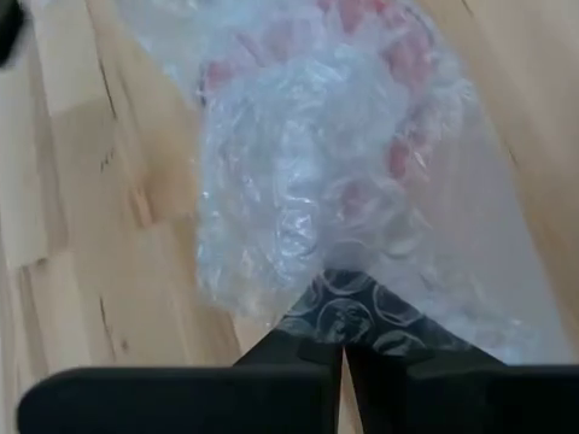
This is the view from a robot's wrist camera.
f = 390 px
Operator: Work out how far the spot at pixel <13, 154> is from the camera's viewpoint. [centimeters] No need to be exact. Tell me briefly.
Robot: It's roughly 28 cm from the lens.
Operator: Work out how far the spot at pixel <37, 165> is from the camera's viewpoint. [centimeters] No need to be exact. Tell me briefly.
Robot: It's roughly 28 cm from the lens.
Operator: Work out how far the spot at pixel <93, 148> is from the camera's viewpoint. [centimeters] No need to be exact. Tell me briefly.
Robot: It's roughly 27 cm from the lens.
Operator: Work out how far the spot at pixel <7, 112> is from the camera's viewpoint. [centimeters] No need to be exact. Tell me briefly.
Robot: It's roughly 29 cm from the lens.
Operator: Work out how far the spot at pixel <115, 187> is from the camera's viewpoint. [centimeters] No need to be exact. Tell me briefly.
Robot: It's roughly 26 cm from the lens.
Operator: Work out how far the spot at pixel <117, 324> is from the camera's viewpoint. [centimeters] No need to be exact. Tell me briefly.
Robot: It's roughly 24 cm from the lens.
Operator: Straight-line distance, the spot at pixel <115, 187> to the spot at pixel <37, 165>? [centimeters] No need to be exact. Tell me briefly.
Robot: My estimate is 6 cm.
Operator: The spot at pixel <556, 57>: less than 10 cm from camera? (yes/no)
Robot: No.
